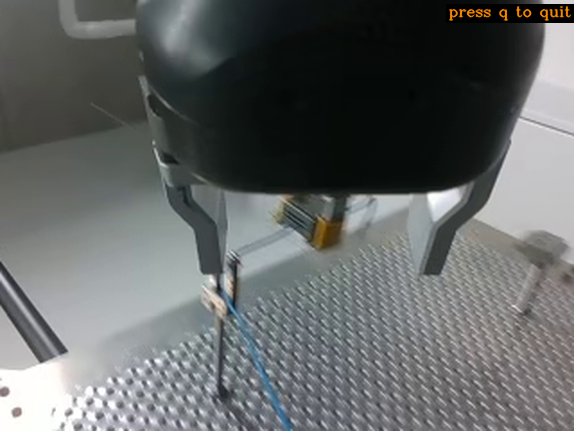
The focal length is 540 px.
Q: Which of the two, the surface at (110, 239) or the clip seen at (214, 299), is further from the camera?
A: the surface at (110, 239)
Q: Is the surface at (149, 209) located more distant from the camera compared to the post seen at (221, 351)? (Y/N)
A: Y
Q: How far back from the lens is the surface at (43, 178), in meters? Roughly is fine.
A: 2.4 m
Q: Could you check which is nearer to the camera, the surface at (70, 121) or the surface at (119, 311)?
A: the surface at (119, 311)
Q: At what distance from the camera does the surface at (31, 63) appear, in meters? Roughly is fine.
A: 2.7 m
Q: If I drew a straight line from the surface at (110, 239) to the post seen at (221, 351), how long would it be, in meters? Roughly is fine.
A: 1.6 m
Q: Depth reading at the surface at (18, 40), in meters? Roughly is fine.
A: 2.6 m
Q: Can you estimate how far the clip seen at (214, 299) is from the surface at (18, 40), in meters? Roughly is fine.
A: 2.6 m
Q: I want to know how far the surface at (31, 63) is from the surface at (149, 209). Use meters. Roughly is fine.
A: 1.1 m
